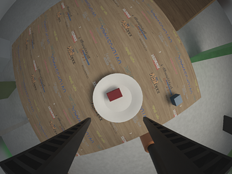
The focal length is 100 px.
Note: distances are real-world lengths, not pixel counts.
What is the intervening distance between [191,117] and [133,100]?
144.7 centimetres

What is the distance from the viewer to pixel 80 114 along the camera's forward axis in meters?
0.451

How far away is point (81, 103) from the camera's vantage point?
1.468 feet

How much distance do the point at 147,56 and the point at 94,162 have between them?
1708 mm

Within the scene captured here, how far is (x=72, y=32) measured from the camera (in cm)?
42.8

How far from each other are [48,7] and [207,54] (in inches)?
106.86

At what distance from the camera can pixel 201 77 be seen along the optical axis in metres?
1.162

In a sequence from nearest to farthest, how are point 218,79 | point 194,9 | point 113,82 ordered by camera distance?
point 113,82 < point 194,9 < point 218,79

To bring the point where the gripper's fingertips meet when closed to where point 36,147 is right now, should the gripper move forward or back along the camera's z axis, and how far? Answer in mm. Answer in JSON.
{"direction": "back", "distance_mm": 81}

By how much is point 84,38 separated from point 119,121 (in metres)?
0.435

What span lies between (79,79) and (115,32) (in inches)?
11.44

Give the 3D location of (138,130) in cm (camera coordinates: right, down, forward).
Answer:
(11.3, 22.1, 45.1)

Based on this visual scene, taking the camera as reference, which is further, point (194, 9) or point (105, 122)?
point (194, 9)

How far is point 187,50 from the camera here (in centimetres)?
114.4

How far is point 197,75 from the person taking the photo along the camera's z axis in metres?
1.161

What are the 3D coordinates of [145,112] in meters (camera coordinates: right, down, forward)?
(0.143, 0.122, 0.445)

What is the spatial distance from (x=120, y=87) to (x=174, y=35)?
1.368ft

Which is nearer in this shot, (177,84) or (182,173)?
(182,173)

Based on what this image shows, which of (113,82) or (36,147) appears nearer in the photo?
(36,147)

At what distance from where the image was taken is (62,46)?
433 millimetres

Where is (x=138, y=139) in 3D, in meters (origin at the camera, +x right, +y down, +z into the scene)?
(0.318, 0.752, 1.226)

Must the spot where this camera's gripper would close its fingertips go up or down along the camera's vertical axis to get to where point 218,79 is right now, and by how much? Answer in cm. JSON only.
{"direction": "up", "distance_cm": 18.1}

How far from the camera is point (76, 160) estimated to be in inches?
49.97

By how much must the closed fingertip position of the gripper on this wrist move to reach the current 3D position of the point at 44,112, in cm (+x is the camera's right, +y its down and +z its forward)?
(-42.5, 10.7, 33.5)

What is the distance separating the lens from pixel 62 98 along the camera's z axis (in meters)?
0.448

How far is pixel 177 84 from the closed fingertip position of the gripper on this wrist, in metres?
0.453

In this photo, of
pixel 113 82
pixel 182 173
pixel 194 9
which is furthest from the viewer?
pixel 194 9
